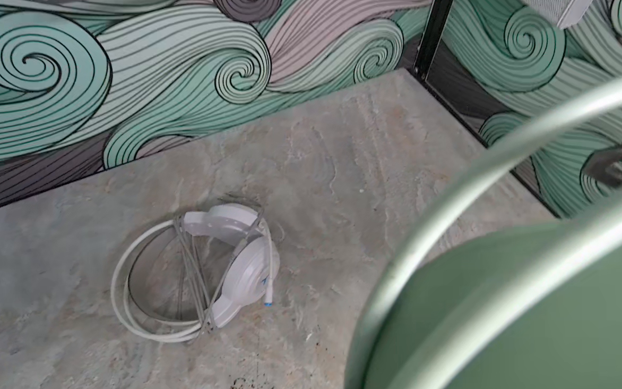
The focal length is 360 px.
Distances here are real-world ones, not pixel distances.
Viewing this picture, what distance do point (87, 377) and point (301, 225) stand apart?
350 mm

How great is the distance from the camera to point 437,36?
0.873 meters

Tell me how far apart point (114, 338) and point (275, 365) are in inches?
8.71

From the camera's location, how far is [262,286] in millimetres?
522

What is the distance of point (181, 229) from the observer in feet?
1.922

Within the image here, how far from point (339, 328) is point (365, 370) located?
48.0cm

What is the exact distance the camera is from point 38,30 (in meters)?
0.522

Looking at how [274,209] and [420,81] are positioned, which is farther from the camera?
[420,81]

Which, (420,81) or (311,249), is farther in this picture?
(420,81)

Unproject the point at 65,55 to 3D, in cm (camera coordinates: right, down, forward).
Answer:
(-34.1, -18.3, 55.7)

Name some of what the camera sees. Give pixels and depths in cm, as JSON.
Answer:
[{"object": "white headphones", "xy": [238, 276], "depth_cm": 48.2}]

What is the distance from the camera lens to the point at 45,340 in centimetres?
51.8

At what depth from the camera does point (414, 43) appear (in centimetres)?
89.5

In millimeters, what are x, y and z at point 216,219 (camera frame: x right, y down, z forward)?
(-133, 36, 538)

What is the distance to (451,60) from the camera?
2.836 feet

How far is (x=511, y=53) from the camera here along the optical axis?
0.717 m

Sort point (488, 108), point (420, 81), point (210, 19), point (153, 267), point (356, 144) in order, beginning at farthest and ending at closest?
point (420, 81)
point (488, 108)
point (356, 144)
point (210, 19)
point (153, 267)

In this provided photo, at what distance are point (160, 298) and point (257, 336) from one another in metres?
0.154
